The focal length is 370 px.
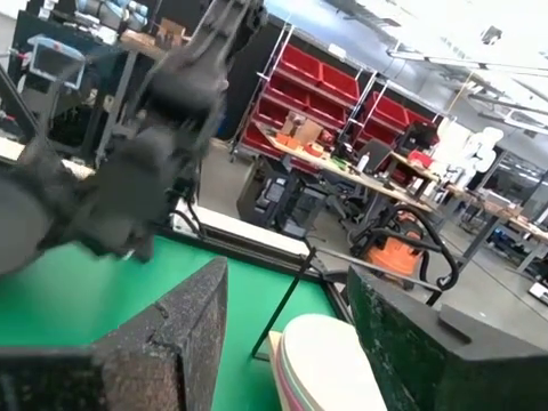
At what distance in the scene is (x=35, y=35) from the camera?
6.462ft

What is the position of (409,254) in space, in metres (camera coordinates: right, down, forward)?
(1.079, 0.391, 3.043)

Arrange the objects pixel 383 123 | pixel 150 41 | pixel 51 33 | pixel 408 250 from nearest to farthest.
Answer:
1. pixel 51 33
2. pixel 150 41
3. pixel 408 250
4. pixel 383 123

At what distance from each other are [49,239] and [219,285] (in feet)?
1.310

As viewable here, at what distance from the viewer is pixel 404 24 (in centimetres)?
441.3

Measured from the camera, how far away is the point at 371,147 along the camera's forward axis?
11.979 ft

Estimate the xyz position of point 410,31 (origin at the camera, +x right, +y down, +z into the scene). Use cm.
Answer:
(160.7, -206.4, 448.7)

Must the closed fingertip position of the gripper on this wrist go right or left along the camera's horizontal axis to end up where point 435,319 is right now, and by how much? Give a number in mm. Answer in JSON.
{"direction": "right", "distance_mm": 27}

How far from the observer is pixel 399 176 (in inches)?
155.14

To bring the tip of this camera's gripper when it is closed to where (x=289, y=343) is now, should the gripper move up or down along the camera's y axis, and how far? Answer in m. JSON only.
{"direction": "down", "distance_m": 0.132}

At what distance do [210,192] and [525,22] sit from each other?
139.69 inches

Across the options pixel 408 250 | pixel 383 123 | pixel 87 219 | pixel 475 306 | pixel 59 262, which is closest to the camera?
pixel 87 219

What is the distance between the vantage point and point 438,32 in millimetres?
4418

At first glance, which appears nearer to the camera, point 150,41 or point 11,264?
point 11,264

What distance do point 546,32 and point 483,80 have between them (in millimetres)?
938

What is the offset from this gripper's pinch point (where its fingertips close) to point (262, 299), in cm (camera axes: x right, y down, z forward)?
(-2.3, 13.4, 48.9)

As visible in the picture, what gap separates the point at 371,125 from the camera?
4203 mm

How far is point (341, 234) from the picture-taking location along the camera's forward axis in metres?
3.637

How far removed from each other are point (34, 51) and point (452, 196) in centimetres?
338.6

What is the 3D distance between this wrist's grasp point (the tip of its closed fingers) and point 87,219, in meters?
0.301

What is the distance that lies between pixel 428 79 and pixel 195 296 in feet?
17.588

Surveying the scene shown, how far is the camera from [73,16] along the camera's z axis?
2.132 m

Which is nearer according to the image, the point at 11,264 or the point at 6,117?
the point at 11,264

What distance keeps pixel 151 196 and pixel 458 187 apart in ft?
11.100

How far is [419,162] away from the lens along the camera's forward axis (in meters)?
3.879

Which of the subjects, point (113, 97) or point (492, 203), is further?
point (492, 203)

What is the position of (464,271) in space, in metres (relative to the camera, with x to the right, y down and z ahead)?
(2.177, 0.758, 4.394)
